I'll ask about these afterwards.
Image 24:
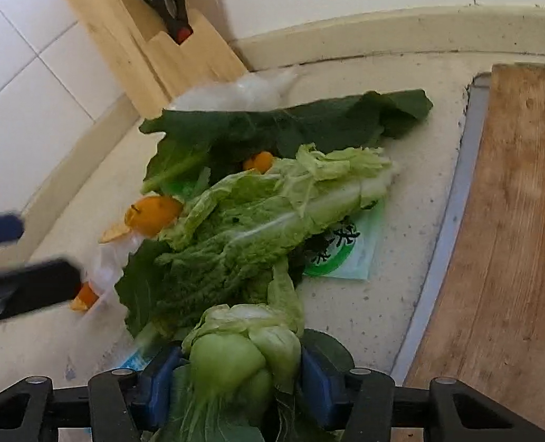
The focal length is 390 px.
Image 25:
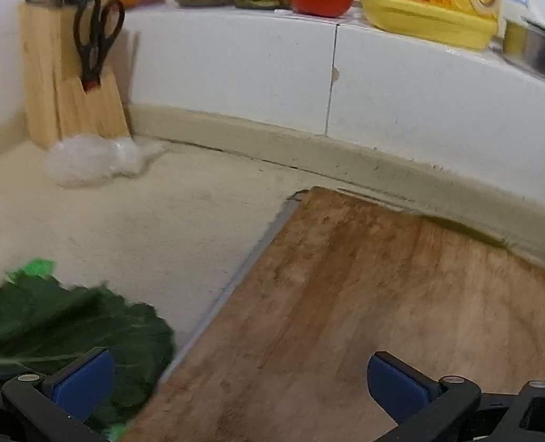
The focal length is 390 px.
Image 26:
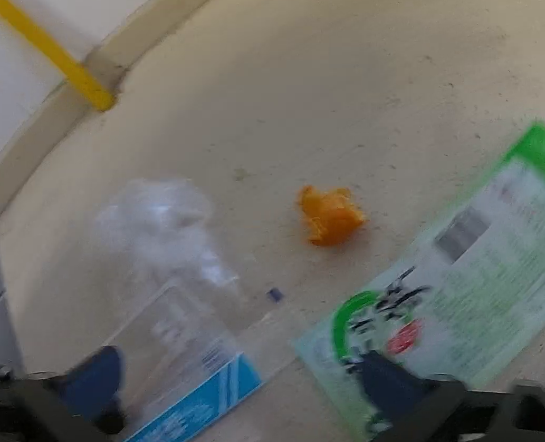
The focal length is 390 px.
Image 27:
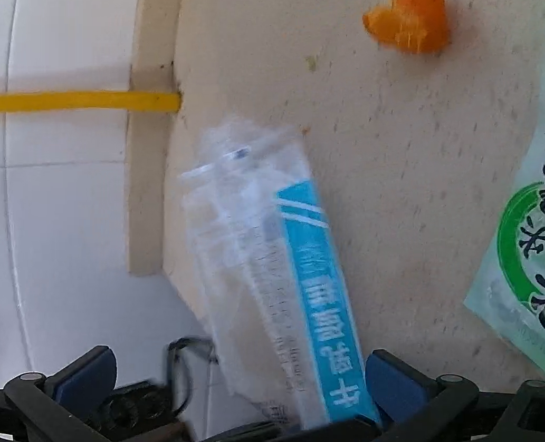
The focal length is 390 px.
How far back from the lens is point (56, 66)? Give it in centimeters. The camera is 34.1cm from point (56, 66).
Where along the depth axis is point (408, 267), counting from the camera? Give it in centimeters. 15.0cm.
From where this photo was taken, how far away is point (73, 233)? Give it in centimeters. Roughly 39.9cm.
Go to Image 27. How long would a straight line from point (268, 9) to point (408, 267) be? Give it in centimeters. I get 18.2cm.
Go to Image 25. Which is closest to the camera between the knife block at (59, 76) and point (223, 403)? Point (223, 403) is closer to the camera.
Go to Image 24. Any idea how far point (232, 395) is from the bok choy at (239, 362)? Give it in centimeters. Looks like 1.0cm.
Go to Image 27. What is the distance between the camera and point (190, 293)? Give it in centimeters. Somewhere near 36.7cm.
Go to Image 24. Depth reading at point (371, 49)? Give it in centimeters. It's about 35.8cm away.
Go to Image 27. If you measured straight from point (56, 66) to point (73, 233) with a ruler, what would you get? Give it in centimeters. It comes to 18.5cm.
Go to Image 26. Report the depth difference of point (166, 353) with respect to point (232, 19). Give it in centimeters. Looks like -17.1cm.
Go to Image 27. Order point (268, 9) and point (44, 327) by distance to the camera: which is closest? Pretty sure it's point (268, 9).
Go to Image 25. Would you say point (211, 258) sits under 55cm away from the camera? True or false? true
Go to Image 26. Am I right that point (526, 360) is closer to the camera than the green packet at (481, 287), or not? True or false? true
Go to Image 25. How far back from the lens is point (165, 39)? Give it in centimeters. 44.7cm.
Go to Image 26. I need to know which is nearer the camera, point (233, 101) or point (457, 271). point (457, 271)
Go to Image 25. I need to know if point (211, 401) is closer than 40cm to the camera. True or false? true
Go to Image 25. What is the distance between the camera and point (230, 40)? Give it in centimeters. The camera is 41.8cm from point (230, 40).
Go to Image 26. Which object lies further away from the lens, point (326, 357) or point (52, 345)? That would be point (52, 345).
